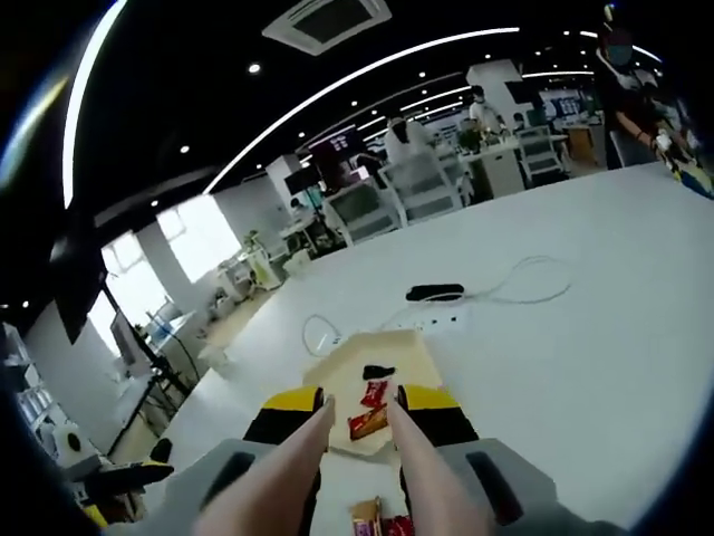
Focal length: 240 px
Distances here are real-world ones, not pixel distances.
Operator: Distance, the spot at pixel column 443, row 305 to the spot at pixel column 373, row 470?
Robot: 0.29 metres.
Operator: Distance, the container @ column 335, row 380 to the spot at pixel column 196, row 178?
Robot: 4.94 metres.
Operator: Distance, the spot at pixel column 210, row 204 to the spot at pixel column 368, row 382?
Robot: 5.77 metres.
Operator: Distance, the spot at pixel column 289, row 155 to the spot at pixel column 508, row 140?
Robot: 4.94 metres.
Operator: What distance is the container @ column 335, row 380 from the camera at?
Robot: 0.35 metres.
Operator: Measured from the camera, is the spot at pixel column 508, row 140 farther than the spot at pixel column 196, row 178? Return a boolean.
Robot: False
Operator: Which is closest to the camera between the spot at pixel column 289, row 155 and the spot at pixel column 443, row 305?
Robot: The spot at pixel column 443, row 305.
